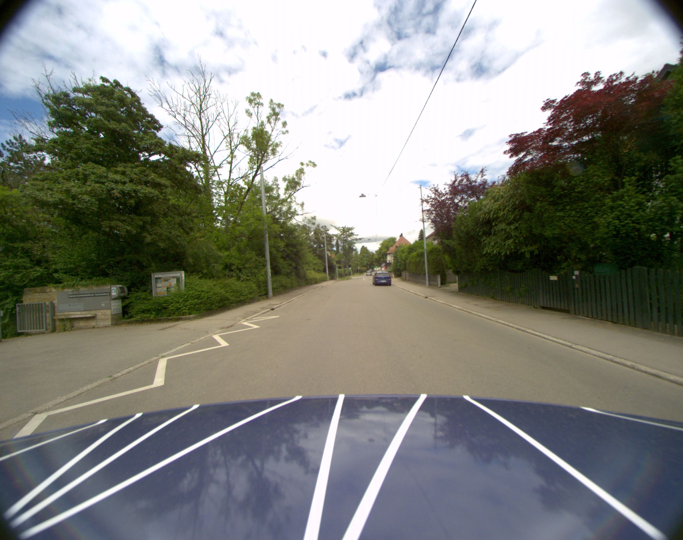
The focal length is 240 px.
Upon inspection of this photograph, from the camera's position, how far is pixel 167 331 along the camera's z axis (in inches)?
314

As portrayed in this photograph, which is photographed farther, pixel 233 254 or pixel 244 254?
pixel 244 254

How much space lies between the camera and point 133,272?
9.82 metres

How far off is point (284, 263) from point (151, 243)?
40.4 ft

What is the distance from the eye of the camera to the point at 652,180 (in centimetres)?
539

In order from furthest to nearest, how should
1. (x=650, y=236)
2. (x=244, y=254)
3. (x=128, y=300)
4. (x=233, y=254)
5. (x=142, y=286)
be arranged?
(x=244, y=254) → (x=233, y=254) → (x=142, y=286) → (x=128, y=300) → (x=650, y=236)

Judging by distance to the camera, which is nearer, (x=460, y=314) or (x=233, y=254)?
(x=460, y=314)

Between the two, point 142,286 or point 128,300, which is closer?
point 128,300

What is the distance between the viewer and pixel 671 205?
448cm

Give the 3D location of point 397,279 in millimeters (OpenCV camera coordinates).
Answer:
(8234, 1362, 35239)

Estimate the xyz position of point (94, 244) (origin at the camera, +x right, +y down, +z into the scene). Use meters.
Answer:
(-9.83, -1.00, 9.72)

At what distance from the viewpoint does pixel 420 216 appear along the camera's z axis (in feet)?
51.1

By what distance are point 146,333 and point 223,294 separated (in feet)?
11.8

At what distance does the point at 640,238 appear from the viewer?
196 inches

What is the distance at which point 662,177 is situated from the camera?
18.1ft

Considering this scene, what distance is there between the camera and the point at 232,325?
8.71 metres

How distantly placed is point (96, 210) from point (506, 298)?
14749mm

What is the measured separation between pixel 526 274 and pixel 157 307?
13561 millimetres

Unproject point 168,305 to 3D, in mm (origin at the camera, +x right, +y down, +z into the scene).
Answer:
(-6589, 1361, 9288)

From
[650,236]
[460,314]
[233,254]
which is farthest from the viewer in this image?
[233,254]

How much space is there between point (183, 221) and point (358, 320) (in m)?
8.45

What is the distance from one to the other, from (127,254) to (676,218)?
15.8 metres

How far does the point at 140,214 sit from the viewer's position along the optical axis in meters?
8.73
